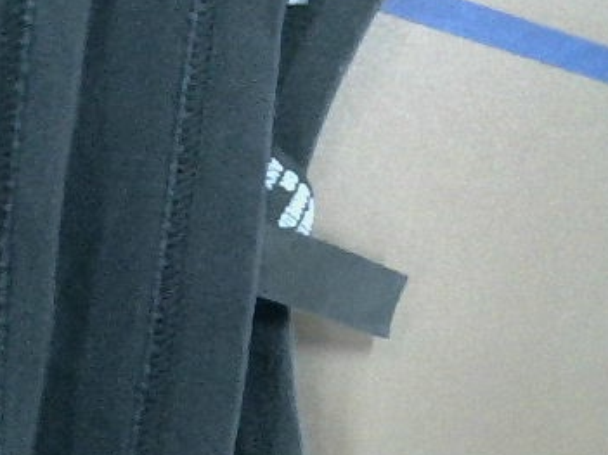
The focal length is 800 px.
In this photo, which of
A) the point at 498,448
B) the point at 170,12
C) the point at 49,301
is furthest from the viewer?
the point at 498,448

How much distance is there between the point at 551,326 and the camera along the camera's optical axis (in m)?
0.212

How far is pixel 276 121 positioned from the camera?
0.189 metres

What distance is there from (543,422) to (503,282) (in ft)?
0.121

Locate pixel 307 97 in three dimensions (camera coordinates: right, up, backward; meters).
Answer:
(0.001, 0.030, -0.192)

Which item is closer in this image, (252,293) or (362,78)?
(252,293)

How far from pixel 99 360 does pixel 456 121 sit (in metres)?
0.109

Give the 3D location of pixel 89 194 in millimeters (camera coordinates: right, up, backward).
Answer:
(-45, 7, -167)

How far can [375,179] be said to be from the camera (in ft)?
0.659

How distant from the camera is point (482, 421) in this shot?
202 mm

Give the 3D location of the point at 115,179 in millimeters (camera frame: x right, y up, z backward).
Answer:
(-40, 10, -170)

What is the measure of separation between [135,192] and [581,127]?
0.122m

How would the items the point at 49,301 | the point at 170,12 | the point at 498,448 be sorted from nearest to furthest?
1. the point at 49,301
2. the point at 170,12
3. the point at 498,448

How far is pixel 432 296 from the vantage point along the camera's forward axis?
7.94 inches

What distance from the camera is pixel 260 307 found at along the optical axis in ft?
0.583

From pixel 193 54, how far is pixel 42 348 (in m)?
0.073

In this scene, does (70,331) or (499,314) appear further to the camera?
(499,314)

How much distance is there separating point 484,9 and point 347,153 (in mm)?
55

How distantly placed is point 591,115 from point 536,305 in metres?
0.054

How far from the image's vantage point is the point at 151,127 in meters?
0.175

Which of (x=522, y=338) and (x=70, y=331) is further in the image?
(x=522, y=338)

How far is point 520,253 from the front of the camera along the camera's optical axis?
21.2cm

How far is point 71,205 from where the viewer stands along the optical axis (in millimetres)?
165
